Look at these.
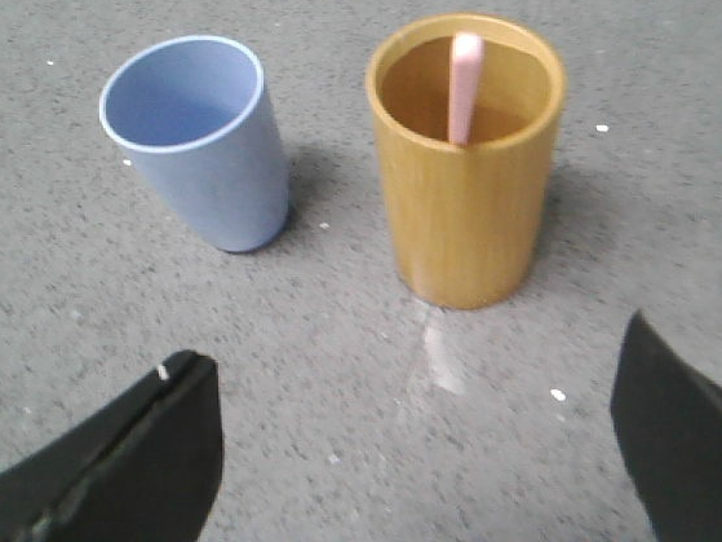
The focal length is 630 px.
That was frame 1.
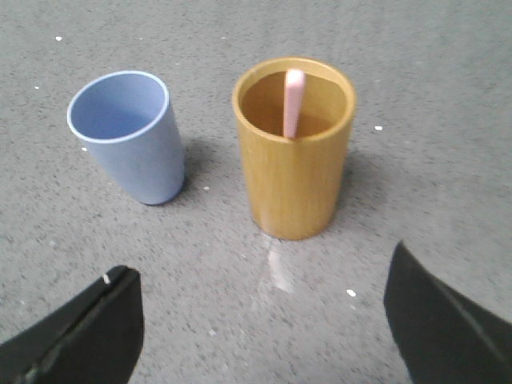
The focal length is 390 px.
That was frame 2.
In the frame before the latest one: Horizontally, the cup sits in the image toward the left.
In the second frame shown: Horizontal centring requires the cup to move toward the right.
